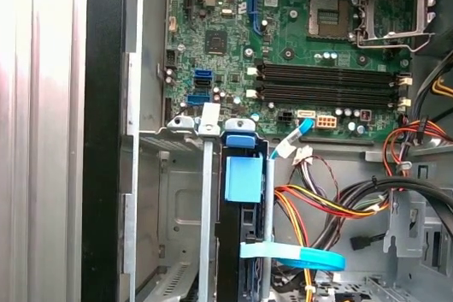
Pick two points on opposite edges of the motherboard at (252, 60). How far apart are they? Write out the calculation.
True span: about 24.1 cm
Opposite edges: (166, 58), (410, 64)
Span in pixels = sqrt((410 - 166)^2 + (64 - 58)^2) = 244 px
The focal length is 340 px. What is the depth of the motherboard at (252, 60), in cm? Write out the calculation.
Depth = focal length * true span / span in pixels = 340 * 24.1 / 244 = 33.6 cm
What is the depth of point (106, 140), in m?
0.176
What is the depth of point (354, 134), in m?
0.342
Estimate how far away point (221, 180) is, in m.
0.201
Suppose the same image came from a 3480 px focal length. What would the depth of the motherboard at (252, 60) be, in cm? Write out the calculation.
Depth = focal length * true span / span in pixels = 3480 * 24.1 / 244 = 343.7 cm
